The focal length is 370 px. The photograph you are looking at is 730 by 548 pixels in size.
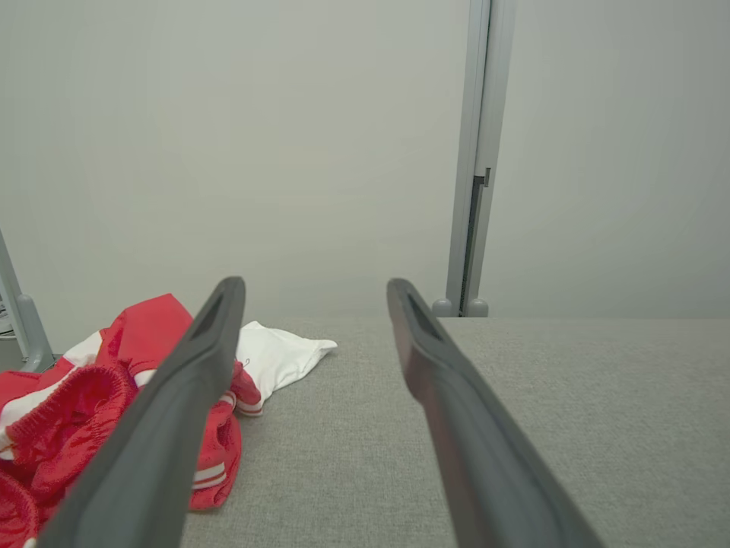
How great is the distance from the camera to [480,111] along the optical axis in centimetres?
65.2

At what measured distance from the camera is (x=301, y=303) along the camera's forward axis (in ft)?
2.582

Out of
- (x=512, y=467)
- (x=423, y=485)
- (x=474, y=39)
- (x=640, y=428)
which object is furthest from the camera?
(x=474, y=39)

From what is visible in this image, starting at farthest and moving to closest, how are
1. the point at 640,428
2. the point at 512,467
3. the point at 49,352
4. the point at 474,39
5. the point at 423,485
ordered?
1. the point at 49,352
2. the point at 474,39
3. the point at 640,428
4. the point at 423,485
5. the point at 512,467

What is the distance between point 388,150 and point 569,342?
16.67 inches

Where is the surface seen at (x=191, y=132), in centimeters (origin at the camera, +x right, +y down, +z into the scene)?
(-32.1, -26.3, 65.1)

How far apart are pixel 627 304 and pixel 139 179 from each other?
3.276 ft

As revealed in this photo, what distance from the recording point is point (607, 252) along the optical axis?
74.1 cm

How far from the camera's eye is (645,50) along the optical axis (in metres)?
0.608

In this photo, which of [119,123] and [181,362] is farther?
[119,123]

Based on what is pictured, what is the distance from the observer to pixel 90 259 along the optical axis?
748 millimetres

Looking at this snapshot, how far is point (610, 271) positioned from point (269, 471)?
0.747 metres

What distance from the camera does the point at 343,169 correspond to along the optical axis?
2.230 feet

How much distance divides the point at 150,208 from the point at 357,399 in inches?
24.42

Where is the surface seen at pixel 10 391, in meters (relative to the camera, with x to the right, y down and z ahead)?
(-0.274, 0.092, 0.255)

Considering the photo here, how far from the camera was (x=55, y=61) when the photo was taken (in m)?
0.595

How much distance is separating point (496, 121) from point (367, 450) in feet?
1.930

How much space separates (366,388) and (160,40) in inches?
26.37

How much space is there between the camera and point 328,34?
1.956 ft

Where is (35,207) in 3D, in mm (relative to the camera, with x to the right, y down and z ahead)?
(-698, -141, 703)

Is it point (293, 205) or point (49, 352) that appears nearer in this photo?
point (293, 205)

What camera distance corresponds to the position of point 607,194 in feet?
2.288

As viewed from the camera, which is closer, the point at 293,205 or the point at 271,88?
the point at 271,88
